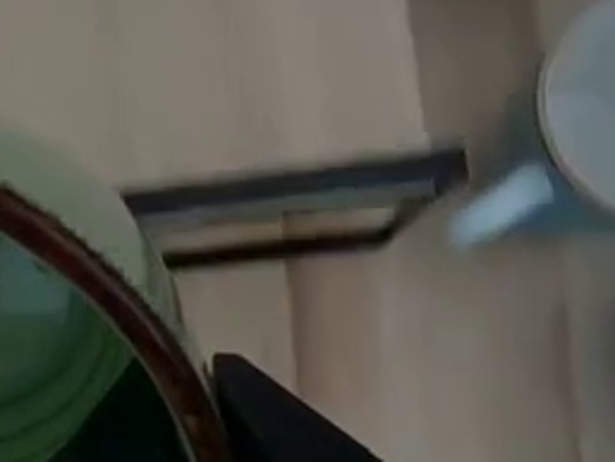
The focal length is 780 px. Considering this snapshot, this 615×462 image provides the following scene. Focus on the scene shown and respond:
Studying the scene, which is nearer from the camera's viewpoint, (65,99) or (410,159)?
(410,159)

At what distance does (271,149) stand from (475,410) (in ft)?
0.68

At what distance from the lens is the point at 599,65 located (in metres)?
0.33

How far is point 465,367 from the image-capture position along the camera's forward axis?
423 mm

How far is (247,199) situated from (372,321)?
0.19 metres

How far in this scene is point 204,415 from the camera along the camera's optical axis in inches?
3.01

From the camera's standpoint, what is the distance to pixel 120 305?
7.2cm

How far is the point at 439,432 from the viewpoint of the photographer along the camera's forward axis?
419mm

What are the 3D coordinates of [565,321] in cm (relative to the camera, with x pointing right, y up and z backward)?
(12.7, -4.7, -43.0)

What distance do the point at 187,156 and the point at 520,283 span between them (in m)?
0.22

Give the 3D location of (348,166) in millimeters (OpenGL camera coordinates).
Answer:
(11, 20, -250)

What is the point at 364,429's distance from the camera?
41.6cm

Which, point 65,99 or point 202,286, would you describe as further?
point 202,286

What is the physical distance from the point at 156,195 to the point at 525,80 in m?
0.26

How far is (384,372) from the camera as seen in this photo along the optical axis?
1.379 ft

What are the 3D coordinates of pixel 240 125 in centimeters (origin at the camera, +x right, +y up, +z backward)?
(-2.5, 3.8, -28.2)

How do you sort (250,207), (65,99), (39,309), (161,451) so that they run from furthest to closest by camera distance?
1. (65,99)
2. (250,207)
3. (39,309)
4. (161,451)

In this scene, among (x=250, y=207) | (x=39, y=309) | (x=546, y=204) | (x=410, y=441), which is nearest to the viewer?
(x=39, y=309)

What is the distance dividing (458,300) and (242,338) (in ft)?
0.37

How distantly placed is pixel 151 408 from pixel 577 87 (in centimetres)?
27.7

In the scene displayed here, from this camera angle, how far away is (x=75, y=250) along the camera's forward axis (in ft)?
0.23

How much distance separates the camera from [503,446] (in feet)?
1.38

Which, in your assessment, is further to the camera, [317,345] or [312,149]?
[317,345]
